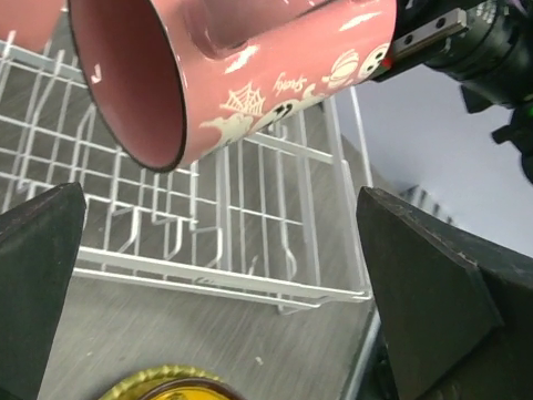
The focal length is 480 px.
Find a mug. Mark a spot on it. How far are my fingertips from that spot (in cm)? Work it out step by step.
Where the fingertips would meet: at (216, 198), depth ≈ 14.9 cm
Mug: at (232, 16), depth ≈ 13.2 cm
Forward = object depth - fingertip depth = 13.2 - 14.9 = -1.7 cm
Right of the fingertips ≈ 0.5 cm
Down from the fingertips ≈ -5.2 cm
Total distance = √(forward² + right² + down²) = √((-1.7)² + 0.5² + (-5.2)²) = 5.5 cm
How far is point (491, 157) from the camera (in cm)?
65.8
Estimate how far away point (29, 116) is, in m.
0.430
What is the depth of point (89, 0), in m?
0.181
